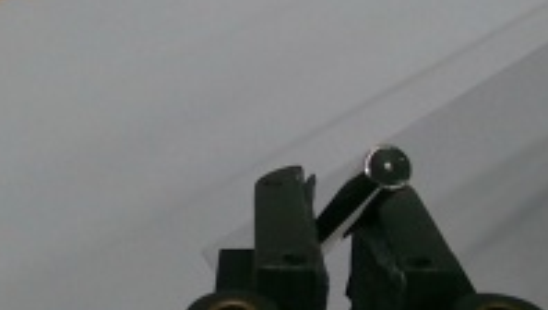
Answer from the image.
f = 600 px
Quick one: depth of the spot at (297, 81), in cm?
29.0 cm
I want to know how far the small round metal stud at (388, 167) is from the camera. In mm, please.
94 mm
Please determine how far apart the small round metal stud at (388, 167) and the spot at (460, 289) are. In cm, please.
2.4 cm
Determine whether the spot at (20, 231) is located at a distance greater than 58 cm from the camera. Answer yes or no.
No
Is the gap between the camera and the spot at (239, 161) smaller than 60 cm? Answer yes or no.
Yes
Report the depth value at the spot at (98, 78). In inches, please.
11.7 in
